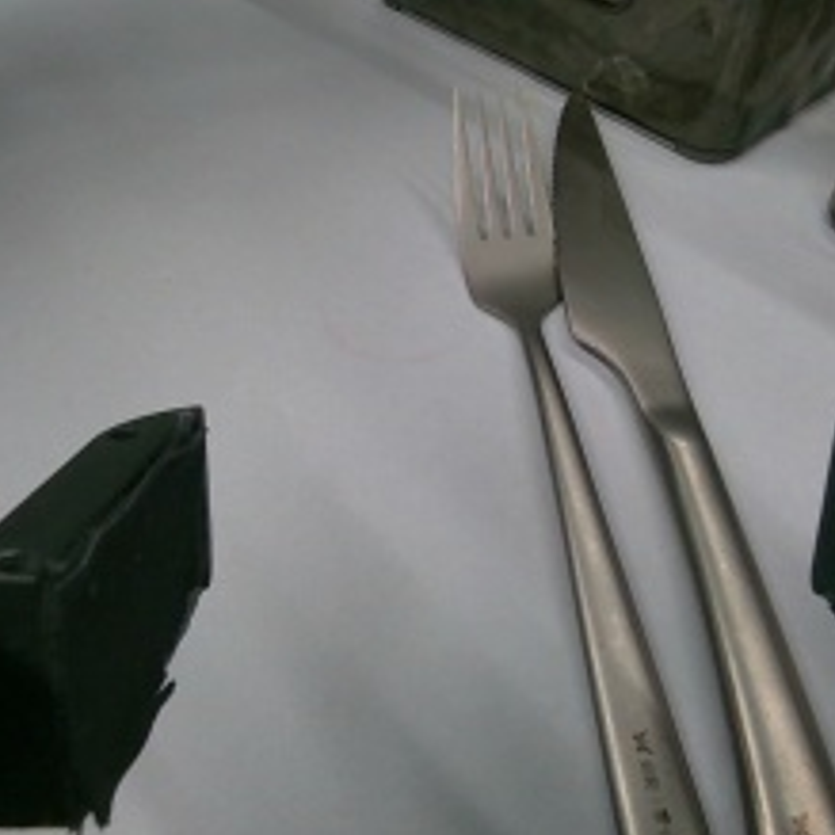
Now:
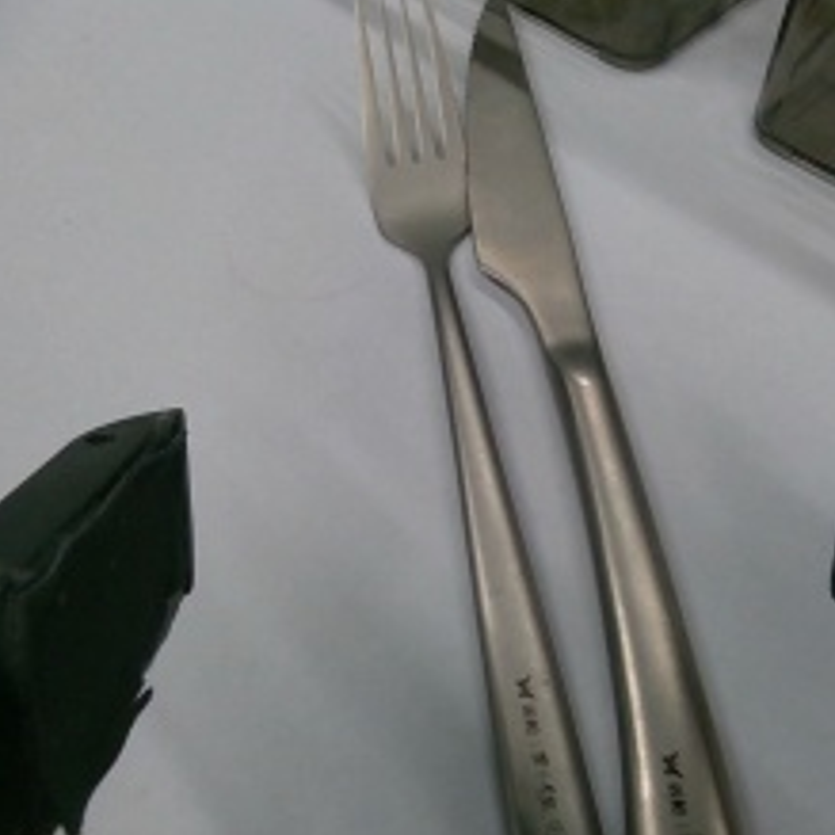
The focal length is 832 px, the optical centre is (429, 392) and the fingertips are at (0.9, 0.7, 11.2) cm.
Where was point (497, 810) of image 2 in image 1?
out of view
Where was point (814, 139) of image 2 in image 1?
out of view
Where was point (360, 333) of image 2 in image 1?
[456, 392]
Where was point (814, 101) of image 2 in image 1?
out of view
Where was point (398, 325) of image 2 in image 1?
[493, 387]
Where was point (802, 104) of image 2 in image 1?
out of view
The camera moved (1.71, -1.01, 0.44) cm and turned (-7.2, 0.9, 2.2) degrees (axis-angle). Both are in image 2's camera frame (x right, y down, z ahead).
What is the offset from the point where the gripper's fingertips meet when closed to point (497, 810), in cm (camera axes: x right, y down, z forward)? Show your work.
Same point in image 1: out of view, so can't triangulate
Depth: about 12.1 cm
Right of the camera = (x - centre x) * depth / focal length = (497 - 429) * 12.1 / 832 = 1.0 cm
Down from the camera = (y - centre y) * depth / focal length = (810 - 392) * 12.1 / 832 = 6.1 cm
From the fingertips = (right, down, depth) - fingertips = (1.0, 6.1, 12.1) - (0.9, 0.7, 11.2) = (0.1, 5.4, 0.9) cm
Between the fingers? no
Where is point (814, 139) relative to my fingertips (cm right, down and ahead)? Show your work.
Same point in image 1: out of view, so can't triangulate
Depth: about 18.3 cm
Right of the camera = (x - centre x) * depth / focal length = (814 - 429) * 18.3 / 832 = 8.5 cm
Down from the camera = (y - centre y) * depth / focal length = (139 - 392) * 18.3 / 832 = -5.6 cm
From the fingertips = (right, down, depth) - fingertips = (8.5, -5.6, 18.3) - (0.9, 0.7, 11.2) = (7.6, -6.3, 7.1) cm
Between the fingers? no
